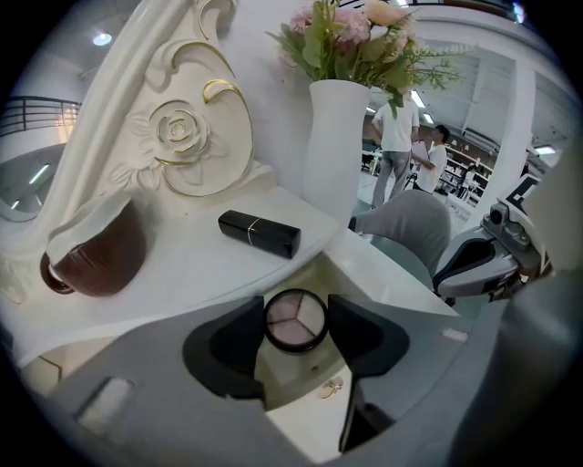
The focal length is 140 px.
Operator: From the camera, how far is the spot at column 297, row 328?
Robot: 8.1 centimetres or so.
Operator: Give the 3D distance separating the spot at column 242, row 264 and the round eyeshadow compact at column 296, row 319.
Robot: The distance is about 5.7 centimetres.
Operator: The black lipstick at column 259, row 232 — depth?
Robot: About 10.4 centimetres from the camera.
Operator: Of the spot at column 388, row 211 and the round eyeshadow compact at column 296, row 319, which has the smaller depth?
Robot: The round eyeshadow compact at column 296, row 319 is closer to the camera.
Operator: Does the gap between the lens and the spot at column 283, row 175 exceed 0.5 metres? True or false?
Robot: false
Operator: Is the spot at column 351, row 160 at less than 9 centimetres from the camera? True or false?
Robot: false
